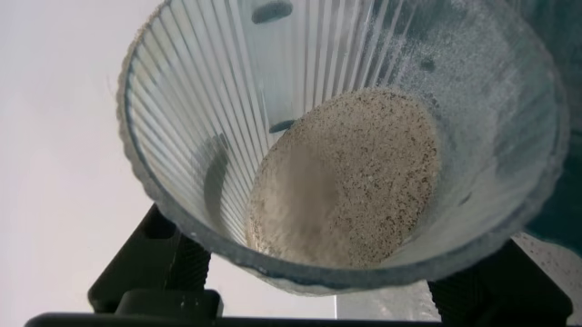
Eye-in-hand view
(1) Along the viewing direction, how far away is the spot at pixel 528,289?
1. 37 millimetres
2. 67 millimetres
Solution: 2
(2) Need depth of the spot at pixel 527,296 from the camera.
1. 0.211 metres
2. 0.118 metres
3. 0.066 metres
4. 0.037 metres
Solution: 3
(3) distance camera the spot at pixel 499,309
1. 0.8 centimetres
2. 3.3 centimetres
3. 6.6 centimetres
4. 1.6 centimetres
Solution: 3
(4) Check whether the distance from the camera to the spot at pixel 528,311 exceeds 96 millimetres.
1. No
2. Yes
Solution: 1
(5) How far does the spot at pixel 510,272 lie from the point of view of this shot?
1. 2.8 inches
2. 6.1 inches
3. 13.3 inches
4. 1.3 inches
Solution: 1
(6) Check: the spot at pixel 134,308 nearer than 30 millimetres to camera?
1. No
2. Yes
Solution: 1
